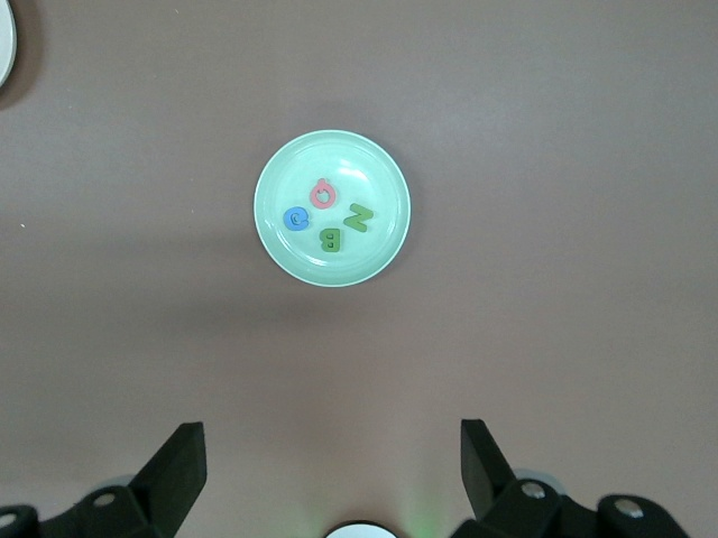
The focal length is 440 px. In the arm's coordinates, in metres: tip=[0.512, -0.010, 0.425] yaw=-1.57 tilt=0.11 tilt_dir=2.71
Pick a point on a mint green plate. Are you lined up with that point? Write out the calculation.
Mint green plate: at (332, 204)
Going straight down, the gripper lands at: (364, 246)
Offset right in the image ≈ -0.041 m
Offset up in the image ≈ 0.056 m
Image right, in the arm's axes = (cos(yaw), sin(yaw)) = (cos(-1.57), sin(-1.57)) = (0.001, -1.000)
Image up, in the arm's axes = (-sin(yaw), cos(yaw)) = (1.000, 0.001)
Move = offset right · image right + offset up · image up = -0.041 · (0.001, -1.000) + 0.056 · (1.000, 0.001) = (0.056, 0.041) m
Target = tip + move = (0.512, -0.010) + (0.056, 0.041) = (0.568, 0.031) m
Distance to move = √(0.056² + 0.041²) = 0.069 m
Lined up (within 0.02 m)? 0.069 ≥ 0.02, so no
